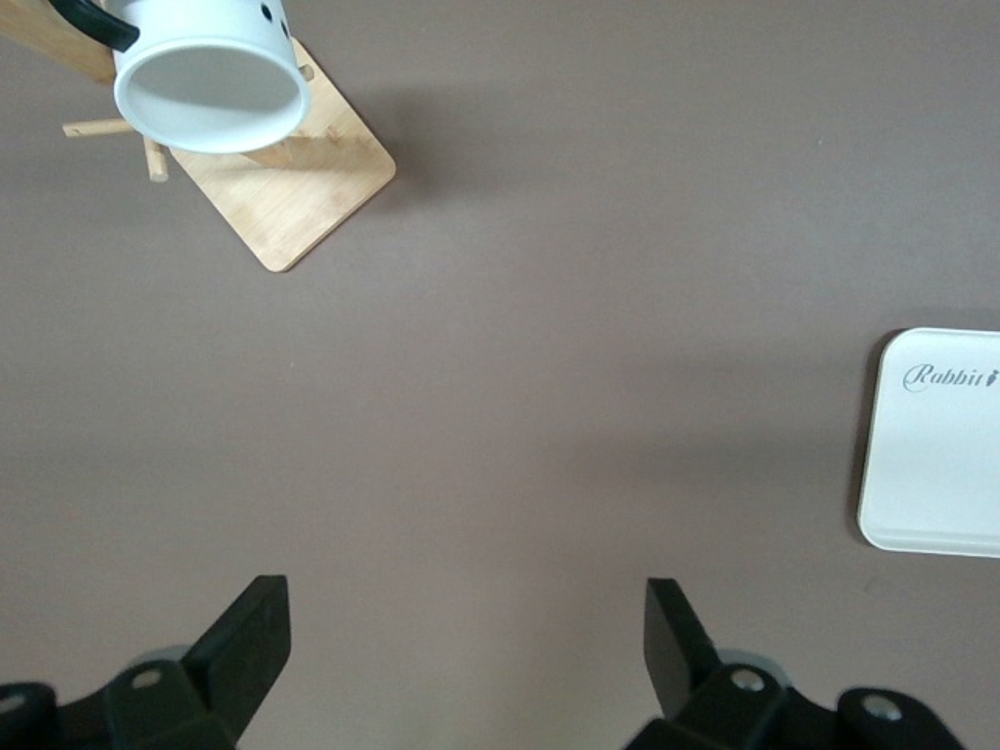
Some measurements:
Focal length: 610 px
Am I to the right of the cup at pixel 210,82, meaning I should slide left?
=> Yes
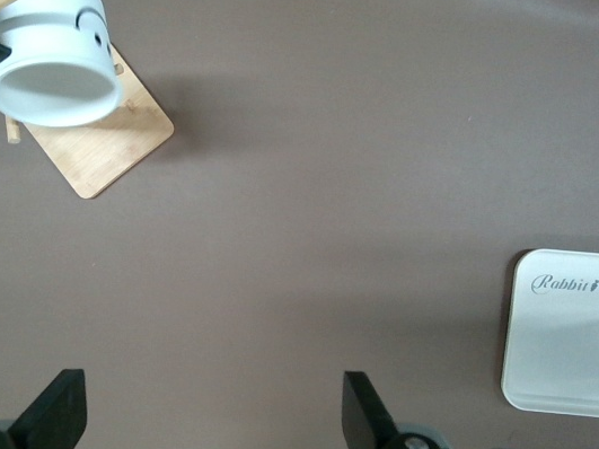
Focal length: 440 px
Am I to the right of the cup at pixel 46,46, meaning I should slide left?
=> Yes
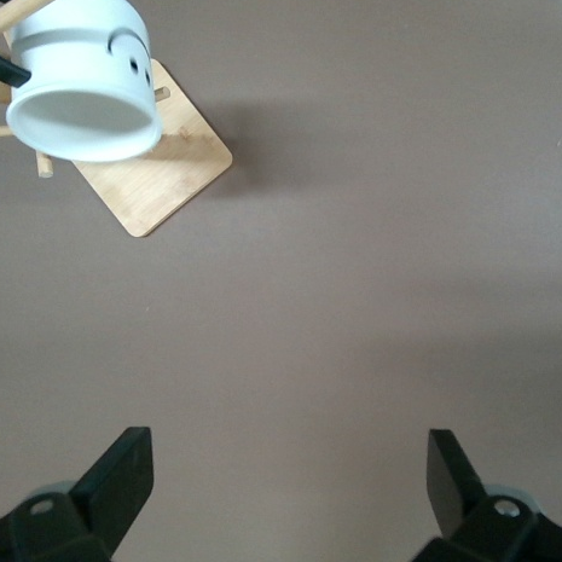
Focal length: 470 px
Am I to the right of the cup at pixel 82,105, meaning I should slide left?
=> Yes
